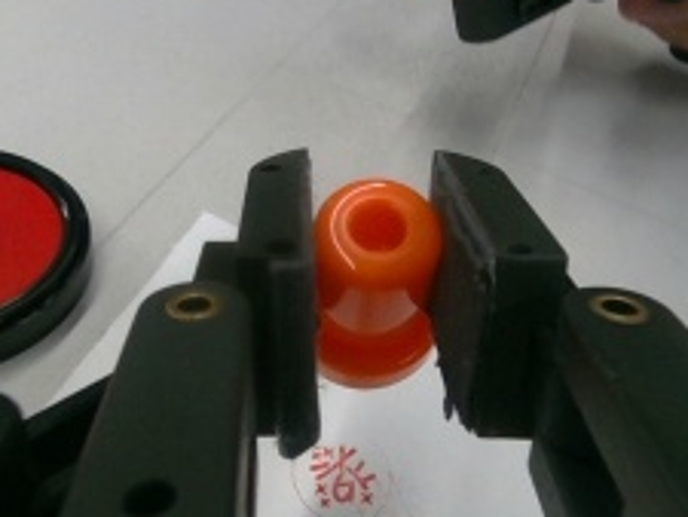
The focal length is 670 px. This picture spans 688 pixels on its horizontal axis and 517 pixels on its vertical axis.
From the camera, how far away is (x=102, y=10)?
27.0 cm

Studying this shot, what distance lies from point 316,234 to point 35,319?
94 mm

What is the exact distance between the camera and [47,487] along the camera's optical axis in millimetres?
62

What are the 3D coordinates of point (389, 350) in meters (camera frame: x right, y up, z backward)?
(0.007, -0.014, -0.102)

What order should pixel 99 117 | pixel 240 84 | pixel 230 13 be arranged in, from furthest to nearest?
pixel 230 13 > pixel 240 84 > pixel 99 117

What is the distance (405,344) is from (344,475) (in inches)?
2.62

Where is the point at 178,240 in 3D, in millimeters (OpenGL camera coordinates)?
(-49, 5, -195)

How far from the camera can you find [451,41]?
0.305 meters

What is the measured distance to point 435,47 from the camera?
0.983 ft

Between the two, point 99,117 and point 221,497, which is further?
point 99,117

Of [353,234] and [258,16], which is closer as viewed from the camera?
[353,234]

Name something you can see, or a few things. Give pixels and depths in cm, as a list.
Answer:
- round red imprint (344, 484): 15.4 cm
- orange stamp (377, 279): 9.4 cm

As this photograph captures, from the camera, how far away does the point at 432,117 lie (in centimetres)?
26.2

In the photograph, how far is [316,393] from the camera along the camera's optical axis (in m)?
0.083

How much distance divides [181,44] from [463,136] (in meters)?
0.117

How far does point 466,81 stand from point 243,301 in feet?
0.768

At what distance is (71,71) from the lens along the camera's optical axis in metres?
0.239

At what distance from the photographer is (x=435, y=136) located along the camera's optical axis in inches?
9.99
